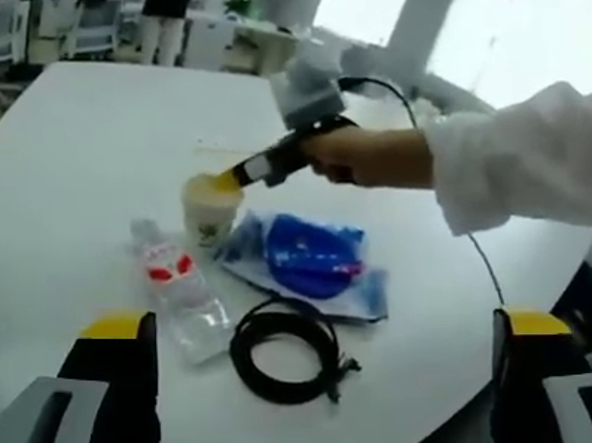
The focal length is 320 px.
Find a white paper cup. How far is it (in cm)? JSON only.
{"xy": [210, 208], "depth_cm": 32.8}
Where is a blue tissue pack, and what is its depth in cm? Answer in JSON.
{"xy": [295, 257], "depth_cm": 39.0}
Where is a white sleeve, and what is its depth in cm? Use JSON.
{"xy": [579, 168], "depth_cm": 17.5}
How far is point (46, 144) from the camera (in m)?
0.417
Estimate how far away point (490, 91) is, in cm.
236.7
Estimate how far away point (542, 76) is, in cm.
195.8
